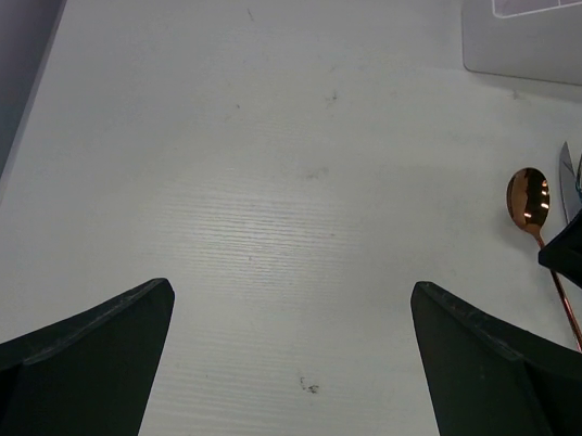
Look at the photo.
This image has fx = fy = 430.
camera depth of the spot at pixel 359,153 ... 401 millimeters
the spot at pixel 348,244 distance to camera ... 369 millimeters
less depth (the bare white table @ 237,191 vs the spot at pixel 431,433) ... the spot at pixel 431,433
farther one between the spot at pixel 319,331 and the spot at pixel 106,345 ... the spot at pixel 319,331
the spot at pixel 305,349 depth (from camera) ... 337 millimeters
